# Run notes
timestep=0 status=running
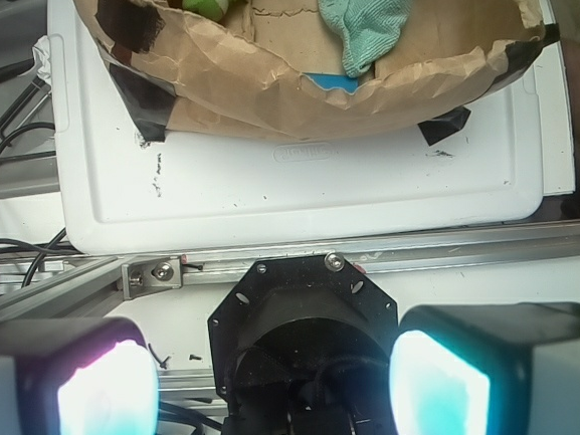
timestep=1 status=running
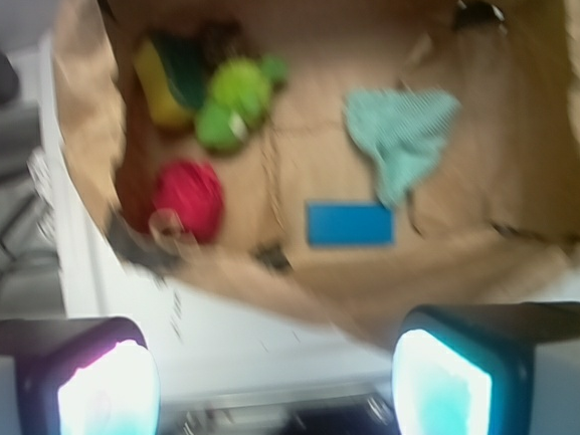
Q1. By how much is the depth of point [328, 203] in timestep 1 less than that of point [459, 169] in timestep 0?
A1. 4.0 centimetres

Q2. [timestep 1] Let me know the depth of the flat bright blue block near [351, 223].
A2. Roughly 24.2 centimetres

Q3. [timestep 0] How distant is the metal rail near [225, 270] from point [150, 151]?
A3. Roughly 12.0 centimetres

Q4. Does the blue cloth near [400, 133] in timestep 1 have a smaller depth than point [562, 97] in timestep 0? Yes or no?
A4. Yes

